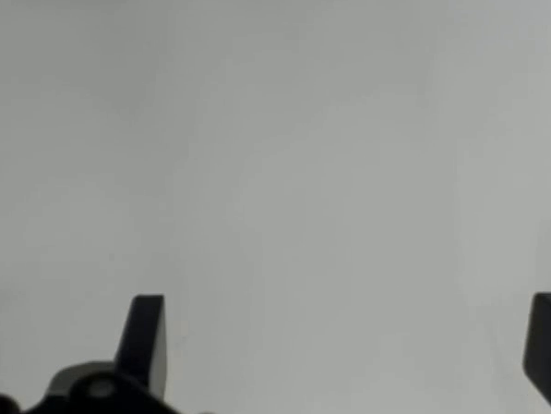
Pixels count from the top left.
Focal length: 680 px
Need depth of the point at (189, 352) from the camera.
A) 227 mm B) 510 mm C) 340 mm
C
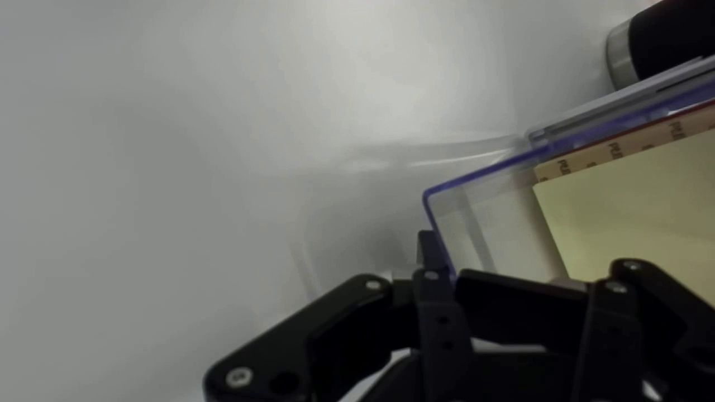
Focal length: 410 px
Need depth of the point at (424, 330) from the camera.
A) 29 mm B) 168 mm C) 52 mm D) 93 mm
D
